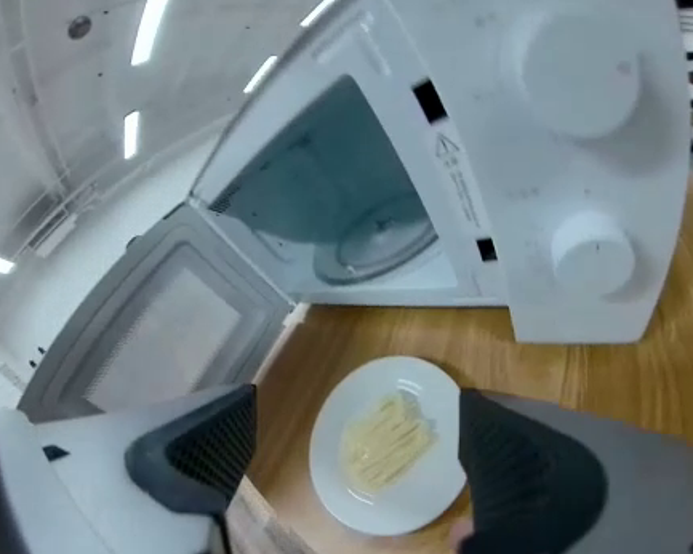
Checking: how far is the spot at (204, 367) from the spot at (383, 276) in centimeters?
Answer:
27.1 centimeters
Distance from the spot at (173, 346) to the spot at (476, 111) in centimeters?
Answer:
37.3 centimeters
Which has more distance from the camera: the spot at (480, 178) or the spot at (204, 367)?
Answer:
the spot at (204, 367)
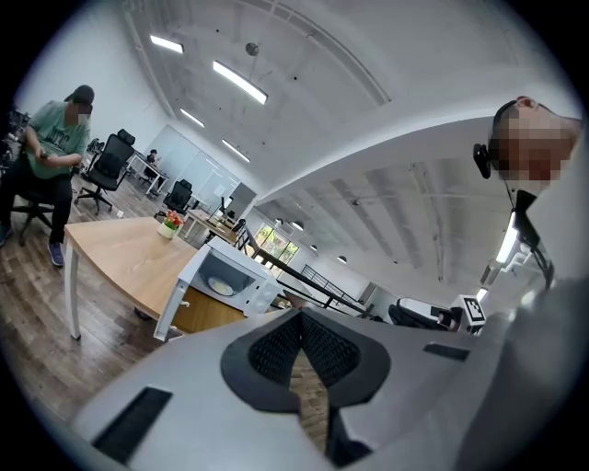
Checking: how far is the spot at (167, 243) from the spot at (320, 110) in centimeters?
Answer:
307.9 centimeters
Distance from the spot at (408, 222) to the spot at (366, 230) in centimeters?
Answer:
186.1 centimeters
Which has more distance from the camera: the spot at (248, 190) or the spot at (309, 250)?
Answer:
the spot at (309, 250)
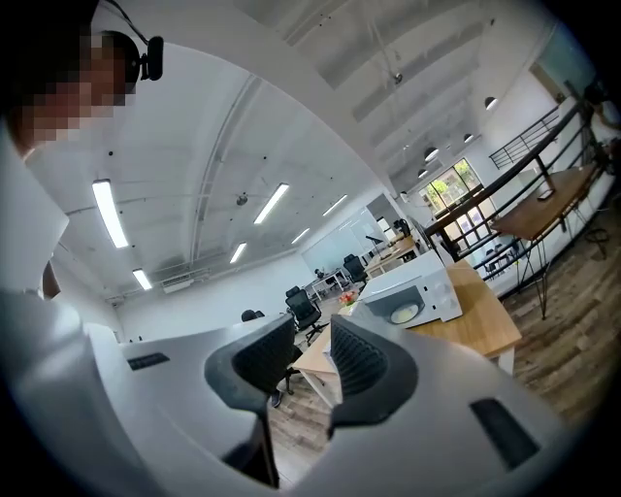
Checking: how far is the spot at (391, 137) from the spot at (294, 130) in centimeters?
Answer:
326.2 centimeters
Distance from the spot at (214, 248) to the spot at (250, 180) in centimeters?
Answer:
286.5 centimeters
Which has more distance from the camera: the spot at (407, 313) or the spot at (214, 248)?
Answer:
the spot at (214, 248)
